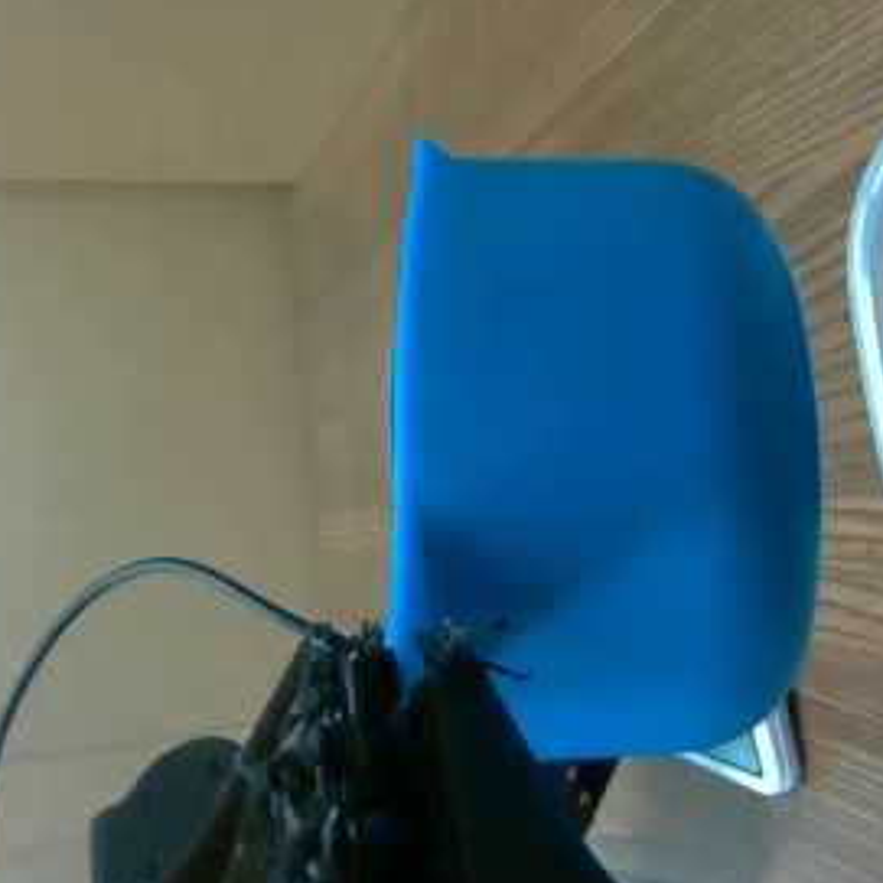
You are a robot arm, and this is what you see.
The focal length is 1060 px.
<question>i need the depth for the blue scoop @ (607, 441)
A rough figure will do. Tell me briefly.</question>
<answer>Measured from the camera, the blue scoop @ (607, 441) is 10 cm away.</answer>
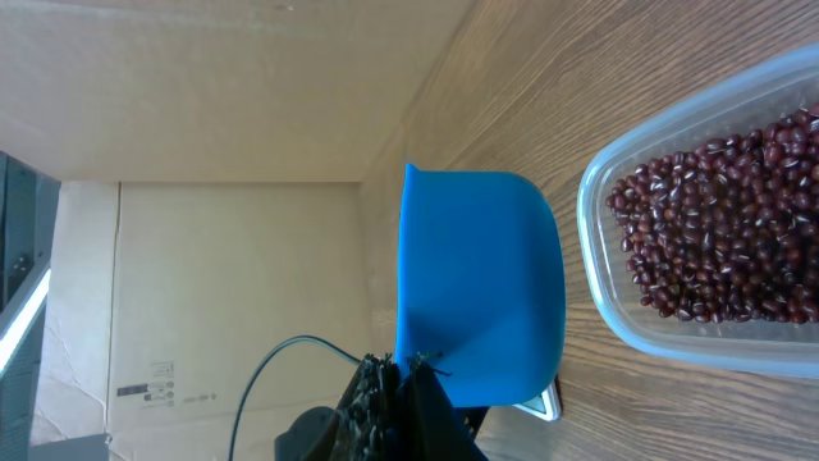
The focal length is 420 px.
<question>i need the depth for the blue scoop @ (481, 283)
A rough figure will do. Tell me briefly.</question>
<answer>Measured from the camera, the blue scoop @ (481, 283) is 10 cm away.</answer>
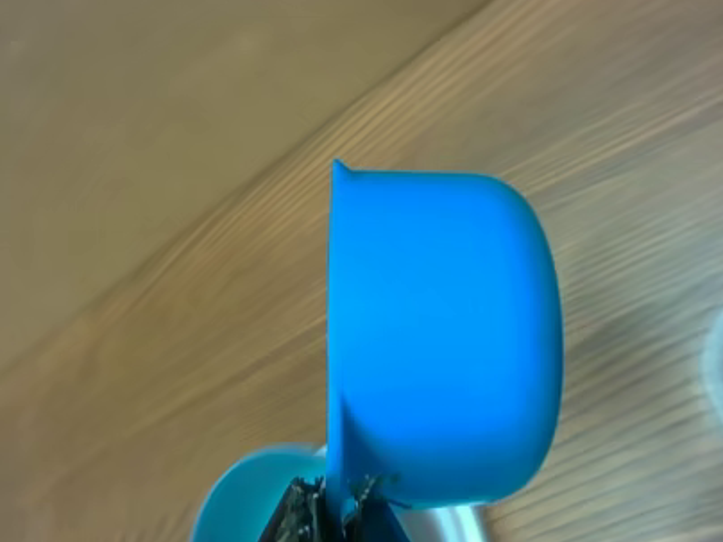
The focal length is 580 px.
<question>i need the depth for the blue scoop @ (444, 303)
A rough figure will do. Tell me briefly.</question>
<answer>Measured from the camera, the blue scoop @ (444, 303) is 9 cm away.</answer>
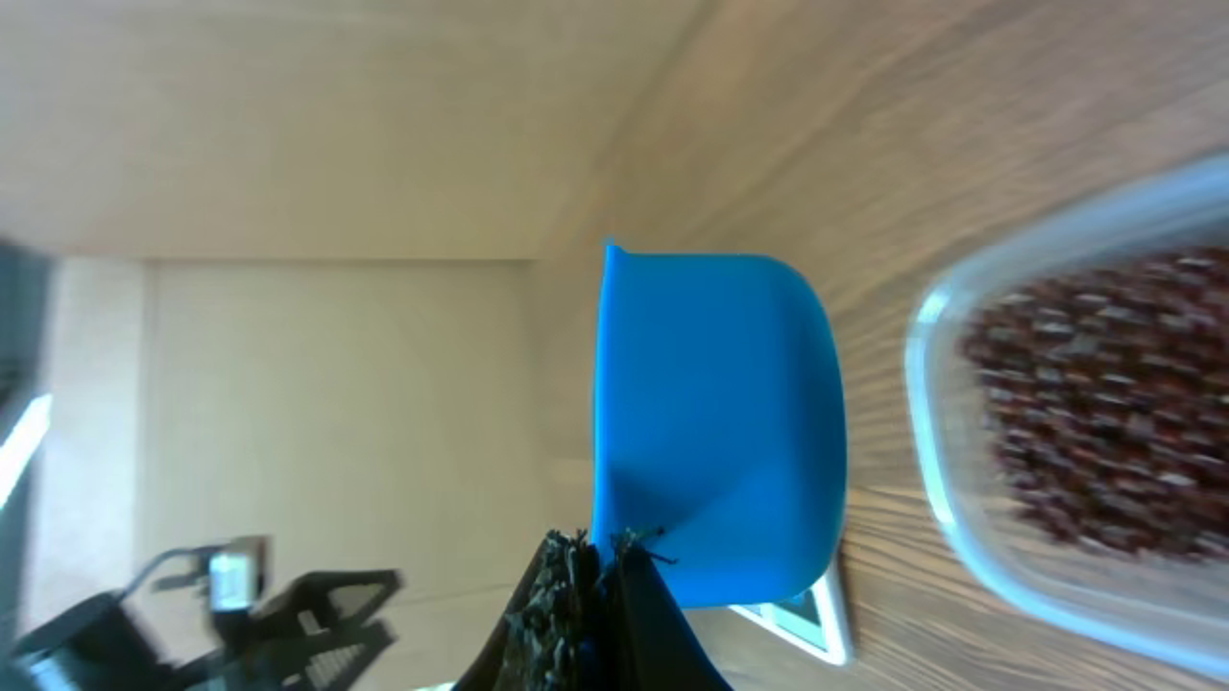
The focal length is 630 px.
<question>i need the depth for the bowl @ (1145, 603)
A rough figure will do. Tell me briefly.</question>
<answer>Measured from the camera, the bowl @ (1145, 603) is 17 cm away.</answer>
